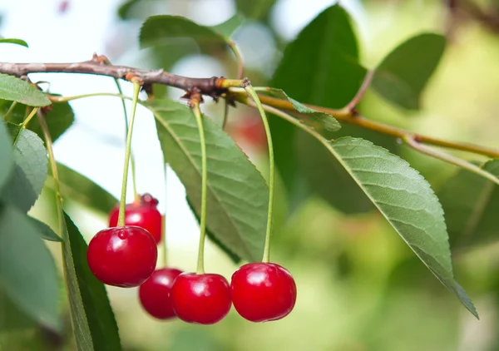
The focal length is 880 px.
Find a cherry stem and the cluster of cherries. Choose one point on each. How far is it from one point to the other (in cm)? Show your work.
Cherry stem: at (271, 170), depth ≈ 25.4 cm
Cluster of cherries: at (178, 285), depth ≈ 24.9 cm
Gap in the image plane ≈ 4.2 cm
Depth gap = 25.4 − 24.9 = 0.5 cm
Straight-line distance = √(gap in the image plane² + depth gap²) = √(4.2² + 0.5²) = 4.2 cm
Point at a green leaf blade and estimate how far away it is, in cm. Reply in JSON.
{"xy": [402, 204], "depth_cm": 24.5}
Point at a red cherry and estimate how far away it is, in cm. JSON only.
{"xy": [122, 256], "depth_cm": 23.5}
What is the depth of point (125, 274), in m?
0.236
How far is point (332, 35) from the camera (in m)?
0.367
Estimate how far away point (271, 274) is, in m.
0.240
